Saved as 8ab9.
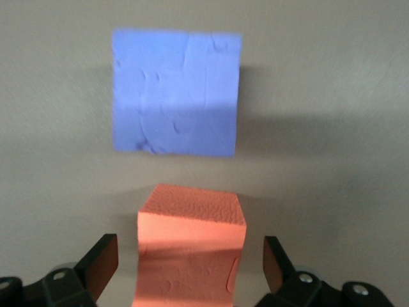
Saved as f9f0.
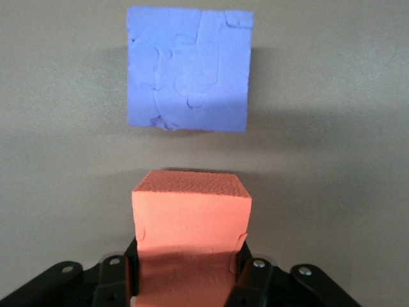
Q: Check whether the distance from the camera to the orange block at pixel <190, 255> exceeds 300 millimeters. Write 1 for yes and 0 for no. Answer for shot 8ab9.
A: 0
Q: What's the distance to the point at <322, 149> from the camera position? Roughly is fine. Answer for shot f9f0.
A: 188 millimeters
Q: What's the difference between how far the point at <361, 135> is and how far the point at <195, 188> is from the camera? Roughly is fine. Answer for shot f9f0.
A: 60 millimeters
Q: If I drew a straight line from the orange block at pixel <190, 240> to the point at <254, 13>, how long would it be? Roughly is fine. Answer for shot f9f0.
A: 156 millimeters
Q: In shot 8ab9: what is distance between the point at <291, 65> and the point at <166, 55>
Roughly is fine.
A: 98 millimeters
